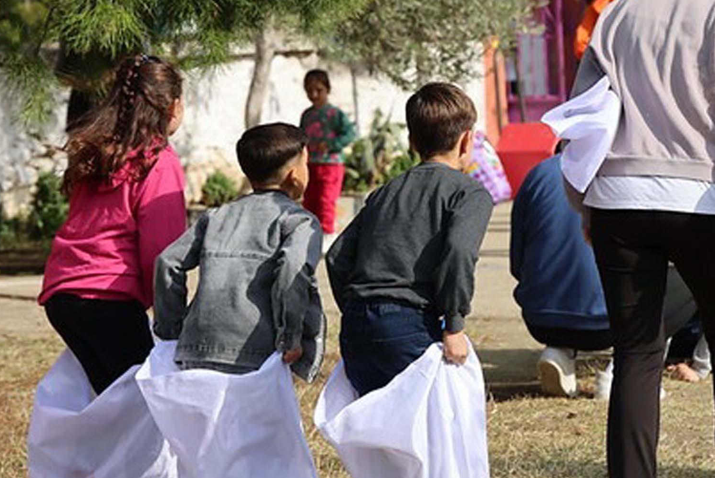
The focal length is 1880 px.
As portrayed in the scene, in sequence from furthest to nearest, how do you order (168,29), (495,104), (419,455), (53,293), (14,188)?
(495,104) > (14,188) > (168,29) > (53,293) > (419,455)

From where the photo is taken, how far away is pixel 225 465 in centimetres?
498

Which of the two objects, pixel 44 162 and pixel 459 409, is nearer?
pixel 459 409

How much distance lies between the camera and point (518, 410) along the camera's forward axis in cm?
704

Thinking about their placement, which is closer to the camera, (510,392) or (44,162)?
(510,392)

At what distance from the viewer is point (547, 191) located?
22.9 ft

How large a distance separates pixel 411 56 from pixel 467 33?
46 cm

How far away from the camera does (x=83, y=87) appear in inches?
280

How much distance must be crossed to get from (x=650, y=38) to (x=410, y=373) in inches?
41.4

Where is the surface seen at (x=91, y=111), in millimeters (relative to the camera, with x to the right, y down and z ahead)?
(-781, -375, 5555)

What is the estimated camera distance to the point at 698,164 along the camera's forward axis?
4.71 meters

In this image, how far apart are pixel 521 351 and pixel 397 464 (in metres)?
3.54

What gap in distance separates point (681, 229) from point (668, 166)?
165mm

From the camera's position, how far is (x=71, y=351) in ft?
18.4

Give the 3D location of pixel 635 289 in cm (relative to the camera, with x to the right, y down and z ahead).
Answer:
(72, 13, 482)

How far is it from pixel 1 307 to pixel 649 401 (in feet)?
19.0

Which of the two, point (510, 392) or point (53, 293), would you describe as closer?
point (53, 293)

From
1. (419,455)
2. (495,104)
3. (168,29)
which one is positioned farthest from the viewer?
(495,104)

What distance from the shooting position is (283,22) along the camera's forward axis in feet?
24.0

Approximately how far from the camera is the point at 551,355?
7209mm

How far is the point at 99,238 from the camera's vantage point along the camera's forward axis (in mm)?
5472

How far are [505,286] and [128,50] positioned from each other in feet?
13.1

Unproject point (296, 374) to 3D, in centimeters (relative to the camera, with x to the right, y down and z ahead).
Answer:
(-17, 37, 516)
